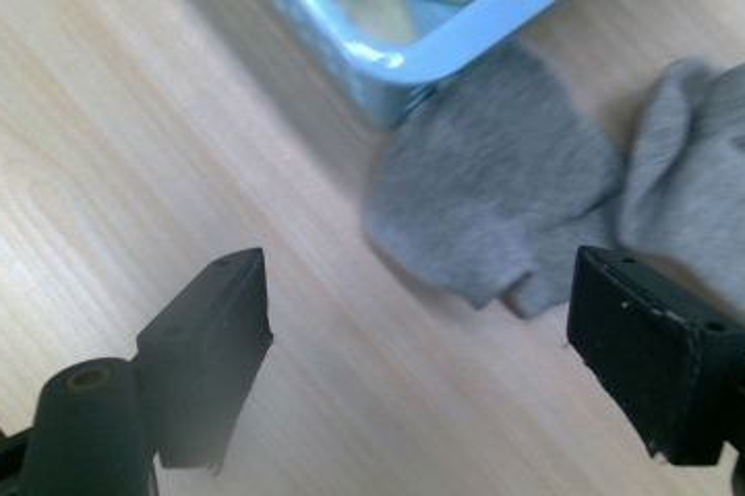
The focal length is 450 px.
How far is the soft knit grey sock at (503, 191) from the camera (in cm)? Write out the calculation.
Actual size ≈ 8.4 cm
Endpoints: (424, 278), (576, 114)
Apparent size = sqrt((576 - 424)^2 + (278 - 114)^2) = 224 px
Distance = focal length * actual size / apparent size = 450 * 8.4 / 224 = 16.9 cm
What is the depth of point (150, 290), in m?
0.183
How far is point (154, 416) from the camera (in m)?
0.066
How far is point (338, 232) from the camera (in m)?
0.182
